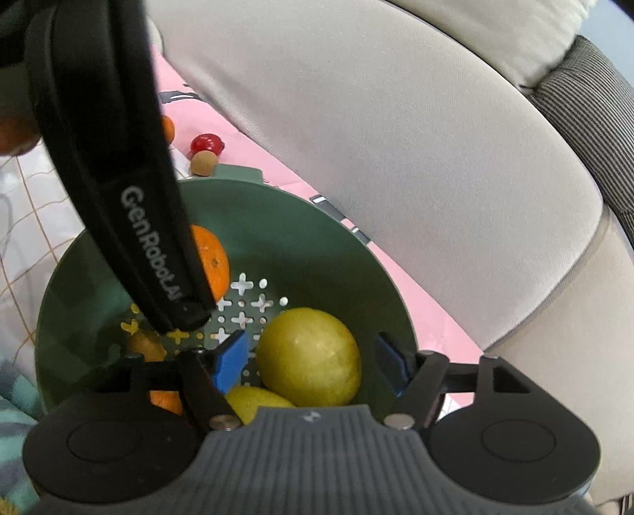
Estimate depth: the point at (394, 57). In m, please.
0.298 meters
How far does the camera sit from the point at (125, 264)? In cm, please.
7.0 centimeters
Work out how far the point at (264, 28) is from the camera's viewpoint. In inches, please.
13.2 inches
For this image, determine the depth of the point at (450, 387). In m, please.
0.081 meters
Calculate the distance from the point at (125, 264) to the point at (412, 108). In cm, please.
34.6 centimeters
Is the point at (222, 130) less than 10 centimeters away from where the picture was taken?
No
